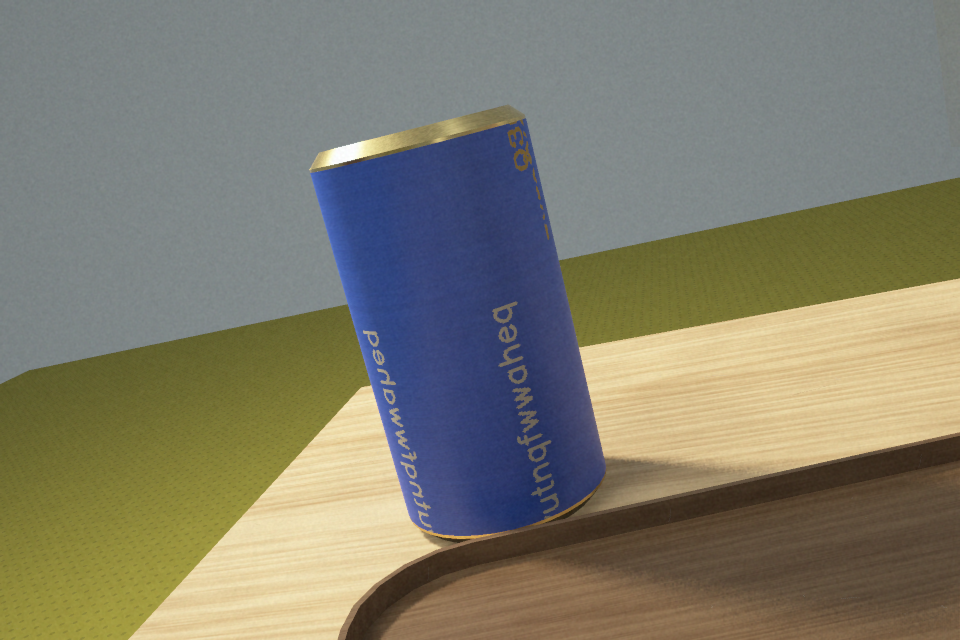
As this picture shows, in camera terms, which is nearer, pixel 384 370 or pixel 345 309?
pixel 384 370

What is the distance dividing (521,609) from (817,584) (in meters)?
0.070

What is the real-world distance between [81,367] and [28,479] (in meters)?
2.213

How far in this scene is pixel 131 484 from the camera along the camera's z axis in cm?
286.3

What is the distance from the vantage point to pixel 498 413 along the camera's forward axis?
0.818 ft

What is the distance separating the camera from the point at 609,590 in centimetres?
21.8

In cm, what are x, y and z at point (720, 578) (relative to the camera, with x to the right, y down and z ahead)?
(5.7, 6.2, 21.1)

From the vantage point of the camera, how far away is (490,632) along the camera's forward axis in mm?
213

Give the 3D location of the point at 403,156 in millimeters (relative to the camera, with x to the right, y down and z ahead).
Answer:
(-20, -43, 233)

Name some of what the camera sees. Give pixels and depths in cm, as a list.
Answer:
- can (464, 323): 24.3 cm

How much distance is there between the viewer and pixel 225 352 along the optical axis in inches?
182.30

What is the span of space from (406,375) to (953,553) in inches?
5.61

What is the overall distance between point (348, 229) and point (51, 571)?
2437mm

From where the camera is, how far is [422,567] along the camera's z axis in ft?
0.794

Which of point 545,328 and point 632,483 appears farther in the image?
point 632,483

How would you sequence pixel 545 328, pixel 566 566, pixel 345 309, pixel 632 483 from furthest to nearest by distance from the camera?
pixel 345 309
pixel 632 483
pixel 545 328
pixel 566 566

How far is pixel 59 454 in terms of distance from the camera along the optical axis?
3.453 metres

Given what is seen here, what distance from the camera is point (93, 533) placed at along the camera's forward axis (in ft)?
8.249
